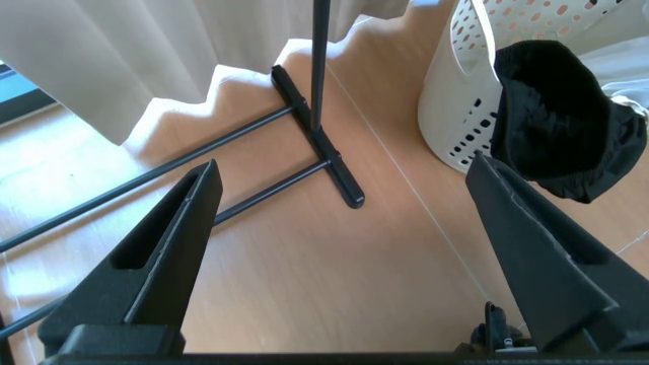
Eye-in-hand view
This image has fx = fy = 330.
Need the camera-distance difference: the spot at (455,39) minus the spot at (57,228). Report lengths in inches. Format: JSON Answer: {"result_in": -6.2}
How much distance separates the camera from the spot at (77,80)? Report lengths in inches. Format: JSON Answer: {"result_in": 22.5}
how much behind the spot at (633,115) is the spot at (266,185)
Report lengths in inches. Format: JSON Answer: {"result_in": 11.9}
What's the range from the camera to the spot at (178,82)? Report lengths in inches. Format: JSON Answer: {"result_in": 27.5}
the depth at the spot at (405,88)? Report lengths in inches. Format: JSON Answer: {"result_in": 34.1}
